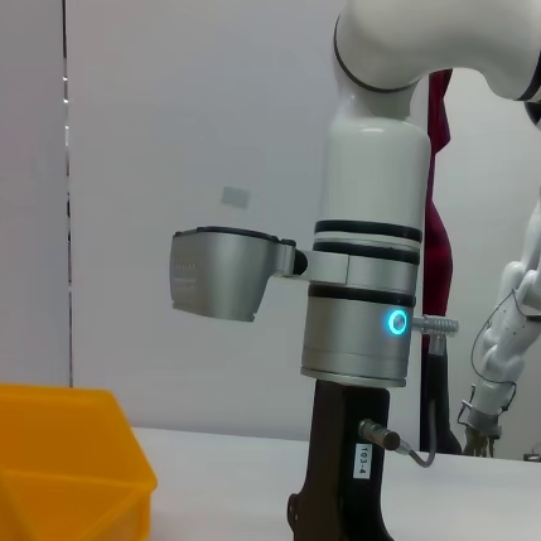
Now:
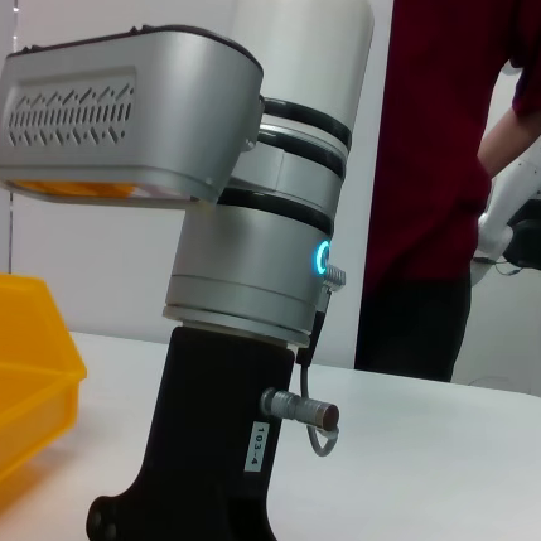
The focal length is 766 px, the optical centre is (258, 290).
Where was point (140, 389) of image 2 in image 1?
[207, 487]
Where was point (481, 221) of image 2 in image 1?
[531, 278]
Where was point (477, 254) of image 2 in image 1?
[531, 312]
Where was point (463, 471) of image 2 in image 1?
out of view
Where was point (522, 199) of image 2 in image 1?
out of view
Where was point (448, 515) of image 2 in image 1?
out of view
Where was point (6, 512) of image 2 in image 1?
out of view
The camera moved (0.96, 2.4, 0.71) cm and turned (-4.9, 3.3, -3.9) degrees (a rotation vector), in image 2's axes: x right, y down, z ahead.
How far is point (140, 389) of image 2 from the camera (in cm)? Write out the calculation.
Match in image 1: (207, 487)
Lens distortion: small
Corrected for the turn = (207, 487) rotated by (4.9, -3.3, 3.9) degrees = (153, 414)
Parallax in y = 414 - 389 = 25 px
Pixels from centre = 414 - 290 = 124 px
Depth = (focal length * move down - pixels from centre * move ahead) / parallax = (766 * 2.4 - 124 * 0.71) / 25 = (1838.4 - 88.04) / 25 = 1750.36 / 25 = 70.0 cm
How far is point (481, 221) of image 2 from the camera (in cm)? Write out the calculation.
Match in image 1: (531, 278)
Lens distortion: small
Corrected for the turn = (531, 278) rotated by (4.9, -3.3, 3.9) degrees = (486, 230)
Parallax in y = 230 - 221 = 9 px, too small to triangulate
Depth by eye: about 188.4 cm
